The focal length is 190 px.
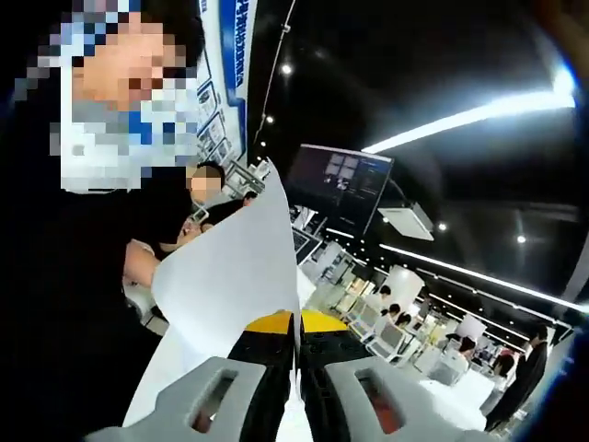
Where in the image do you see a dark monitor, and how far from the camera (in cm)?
[340,184], 86.8 cm

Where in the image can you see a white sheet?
(230,267)

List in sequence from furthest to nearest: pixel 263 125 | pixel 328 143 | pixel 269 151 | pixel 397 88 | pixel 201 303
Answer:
pixel 269 151
pixel 263 125
pixel 328 143
pixel 397 88
pixel 201 303

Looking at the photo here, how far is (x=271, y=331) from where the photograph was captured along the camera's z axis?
0.272 feet

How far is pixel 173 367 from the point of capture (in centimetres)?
22.5

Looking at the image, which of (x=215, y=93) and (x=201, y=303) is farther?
(x=215, y=93)

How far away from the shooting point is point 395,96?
160.8 cm

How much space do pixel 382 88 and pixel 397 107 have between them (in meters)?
0.278

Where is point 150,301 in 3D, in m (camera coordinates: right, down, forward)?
(-0.449, 0.241, 0.440)

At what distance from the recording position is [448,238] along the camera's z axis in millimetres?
2890

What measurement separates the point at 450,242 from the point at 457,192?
1.455 metres

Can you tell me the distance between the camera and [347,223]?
81.2 centimetres

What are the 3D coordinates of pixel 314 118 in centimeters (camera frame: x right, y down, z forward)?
(31.8, -177.1, 290.3)

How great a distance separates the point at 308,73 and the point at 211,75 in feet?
4.334

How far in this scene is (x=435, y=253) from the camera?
365.0 cm

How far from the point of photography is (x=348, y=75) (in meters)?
1.732

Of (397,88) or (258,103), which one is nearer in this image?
(397,88)

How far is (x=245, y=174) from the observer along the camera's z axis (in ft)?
17.311

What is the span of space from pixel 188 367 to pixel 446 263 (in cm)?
487.4
